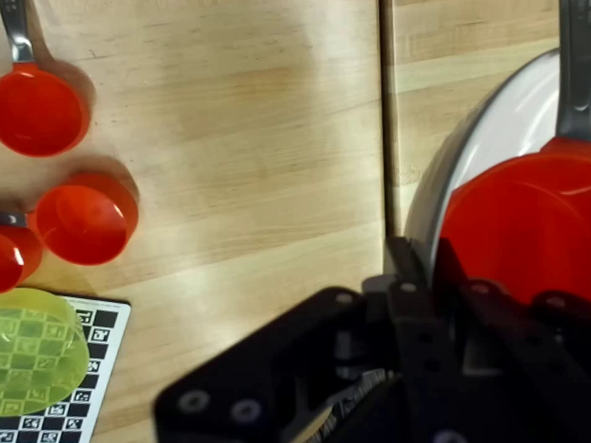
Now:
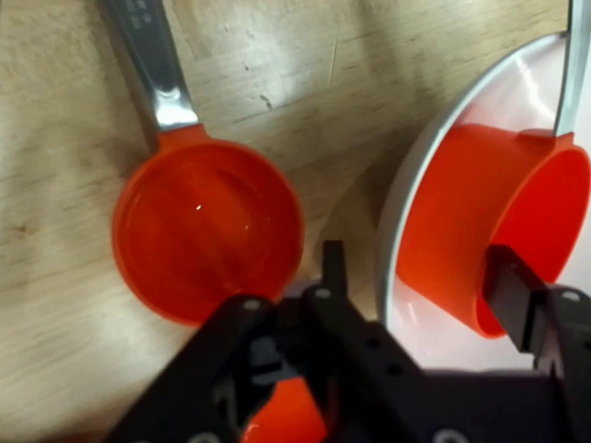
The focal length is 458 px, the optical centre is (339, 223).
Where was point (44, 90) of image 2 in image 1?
out of view
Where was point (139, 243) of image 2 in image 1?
[3, 113]
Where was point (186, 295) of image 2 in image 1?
[25, 144]
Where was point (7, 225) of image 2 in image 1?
out of view
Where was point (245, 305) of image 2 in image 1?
on the gripper
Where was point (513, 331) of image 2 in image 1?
on the gripper
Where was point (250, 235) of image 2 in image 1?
[73, 123]
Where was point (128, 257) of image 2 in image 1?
out of view
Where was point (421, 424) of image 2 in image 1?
on the gripper
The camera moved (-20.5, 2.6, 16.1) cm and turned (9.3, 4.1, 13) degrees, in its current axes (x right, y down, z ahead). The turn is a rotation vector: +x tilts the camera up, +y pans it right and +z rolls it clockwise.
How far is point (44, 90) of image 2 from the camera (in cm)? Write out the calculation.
In image 1: out of view, so can't triangulate
Depth: about 15.3 cm
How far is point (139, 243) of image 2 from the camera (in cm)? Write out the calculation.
In image 1: (3, 113)
Lens distortion: small
Corrected for the turn = (3, 113) rotated by (-9.3, -4.1, -13) degrees = (-54, 270)
Disparity in x = -54 - 139 = -193 px
Pixels from centre = -54 - 339 = -393 px
Depth = (focal length * move right - pixels from centre * move ahead) / disparity = (458 * (-20.5) - (-393) * 16.1) / (-193) = (-9389 - (-6327.3)) / (-193) = -3061.7 / (-193) = 15.9 cm
